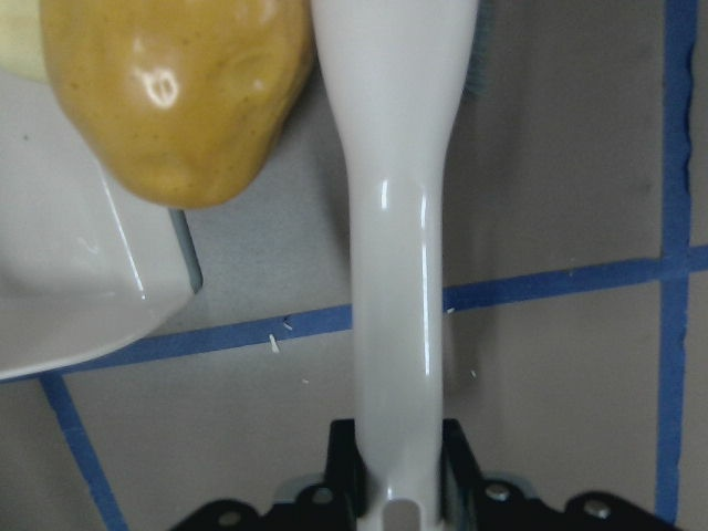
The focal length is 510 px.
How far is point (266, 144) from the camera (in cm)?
14.3
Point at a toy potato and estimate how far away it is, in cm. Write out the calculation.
Pixel: (176, 101)
Edges: (60, 104), (293, 104)
Size in pixels = 293 − 60 = 233 px
Actual size ≈ 5.9 cm
Depth = focal length × actual size / size in pixels = 510 × 5.9 / 233 = 12.9 cm
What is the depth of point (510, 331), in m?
0.189
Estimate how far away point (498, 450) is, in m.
0.208
